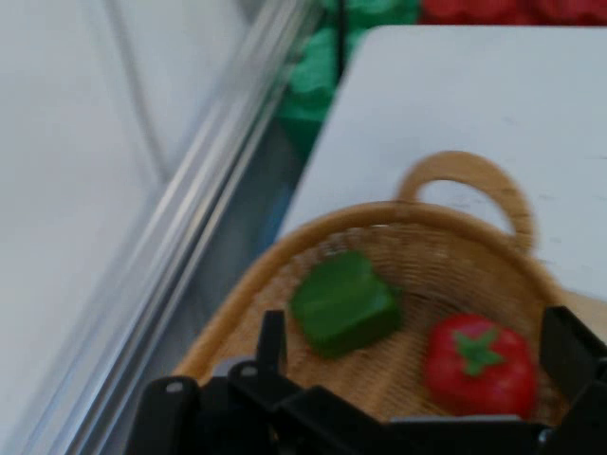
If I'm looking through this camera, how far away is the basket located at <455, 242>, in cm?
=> 43.4
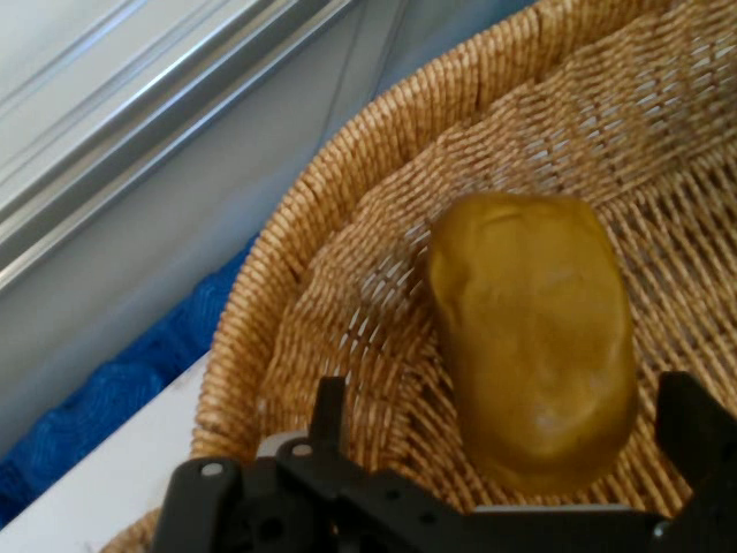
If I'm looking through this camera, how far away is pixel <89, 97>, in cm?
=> 33.1
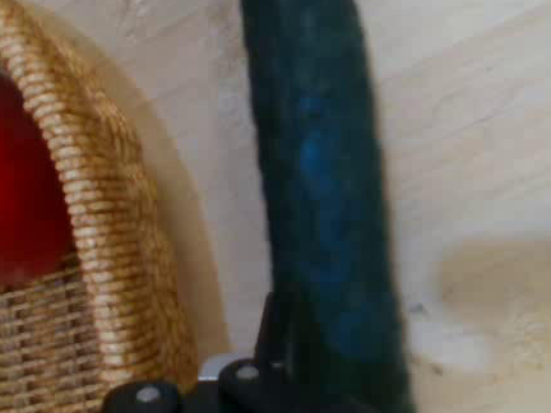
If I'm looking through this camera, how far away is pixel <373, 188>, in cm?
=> 24.6
